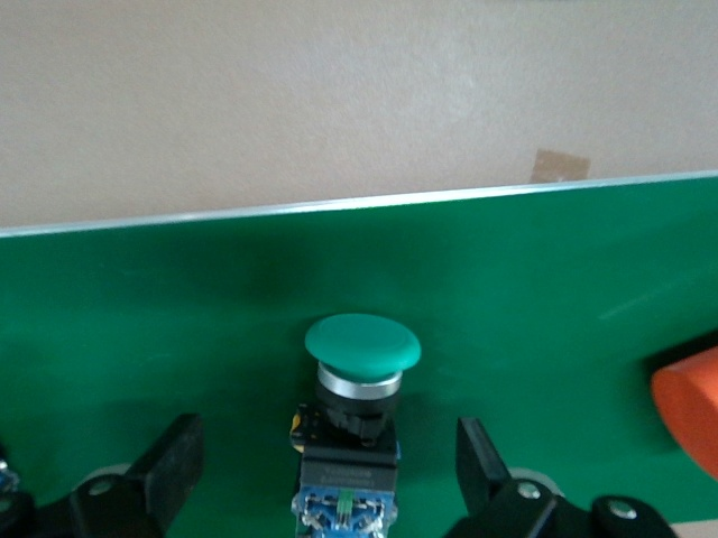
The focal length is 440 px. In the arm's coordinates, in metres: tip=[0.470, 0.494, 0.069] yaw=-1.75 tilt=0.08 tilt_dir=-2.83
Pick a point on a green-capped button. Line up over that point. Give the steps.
Green-capped button: at (361, 370)
Where the gripper would land: (333, 428)
Gap right in the picture ≈ 0.010 m
Gap up in the picture ≈ 0.028 m
Picture right, in the arm's axes = (cos(yaw), sin(yaw)) = (cos(-1.75), sin(-1.75)) = (-0.178, -0.984)
Picture up, in the arm's axes = (-sin(yaw), cos(yaw)) = (0.984, -0.178)
Move = gap right × picture right + gap up × picture up = 0.010 × (-0.178, -0.984) + 0.028 × (0.984, -0.178) = (0.026, -0.015) m
Goal = tip + move = (0.470, 0.494) + (0.026, -0.015) = (0.496, 0.479) m
Distance to move = √(0.026² + (-0.015)²) = 0.030 m
Lined up before moving (within 0.02 m)? 0.030 ≥ 0.02, so no
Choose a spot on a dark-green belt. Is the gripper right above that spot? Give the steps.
Dark-green belt: at (168, 303)
Where the gripper would land: (333, 428)
Gap right in the picture ≈ -0.058 m
Gap up in the picture ≈ 0.049 m
Picture right, in the arm's axes = (cos(yaw), sin(yaw)) = (cos(-1.75), sin(-1.75)) = (-0.178, -0.984)
Picture up, in the arm's axes = (-sin(yaw), cos(yaw)) = (0.984, -0.178)
Move = gap right × picture right + gap up × picture up = -0.058 × (-0.178, -0.984) + 0.049 × (0.984, -0.178) = (0.059, 0.048) m
Goal = tip + move = (0.470, 0.494) + (0.059, 0.048) = (0.529, 0.542) m
Distance to move = √(0.059² + 0.048²) = 0.076 m
Lined up (within 0.02 m)? 0.076 ≥ 0.02, so no
